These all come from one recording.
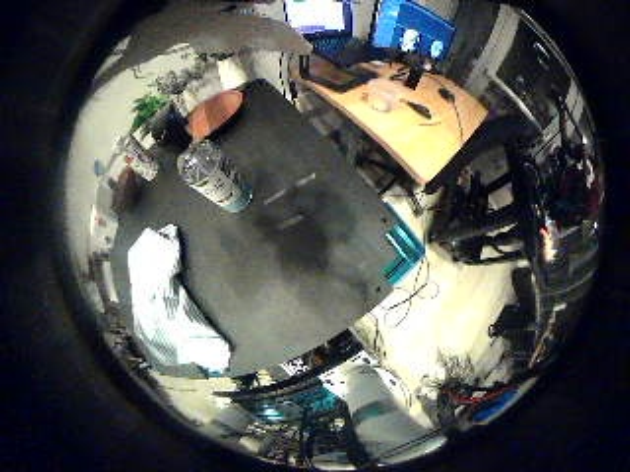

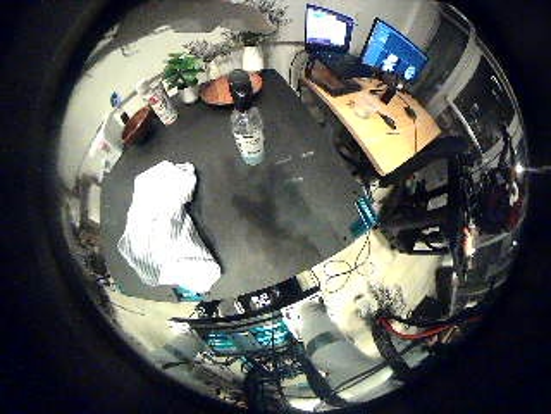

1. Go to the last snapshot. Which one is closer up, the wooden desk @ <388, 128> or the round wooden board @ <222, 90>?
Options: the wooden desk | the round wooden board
the round wooden board
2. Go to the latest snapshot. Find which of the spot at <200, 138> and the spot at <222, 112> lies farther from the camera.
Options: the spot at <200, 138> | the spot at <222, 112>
the spot at <222, 112>
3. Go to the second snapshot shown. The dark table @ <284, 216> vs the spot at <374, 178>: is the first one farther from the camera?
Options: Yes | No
No
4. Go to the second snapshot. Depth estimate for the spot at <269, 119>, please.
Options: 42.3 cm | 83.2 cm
42.3 cm
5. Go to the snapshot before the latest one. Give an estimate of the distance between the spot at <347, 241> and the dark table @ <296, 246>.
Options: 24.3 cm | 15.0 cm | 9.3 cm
9.3 cm
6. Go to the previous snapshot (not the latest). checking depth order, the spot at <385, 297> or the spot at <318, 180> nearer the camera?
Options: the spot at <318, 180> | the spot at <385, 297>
the spot at <385, 297>
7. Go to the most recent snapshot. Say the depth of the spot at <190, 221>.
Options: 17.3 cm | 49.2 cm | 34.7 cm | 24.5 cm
24.5 cm
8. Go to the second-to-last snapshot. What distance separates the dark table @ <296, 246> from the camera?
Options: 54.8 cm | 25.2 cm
25.2 cm
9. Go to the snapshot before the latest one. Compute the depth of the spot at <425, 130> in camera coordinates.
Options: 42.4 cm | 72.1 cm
42.4 cm
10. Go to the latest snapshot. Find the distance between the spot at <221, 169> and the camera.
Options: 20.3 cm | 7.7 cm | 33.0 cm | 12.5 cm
33.0 cm
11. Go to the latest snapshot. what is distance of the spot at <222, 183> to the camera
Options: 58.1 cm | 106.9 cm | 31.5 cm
31.5 cm
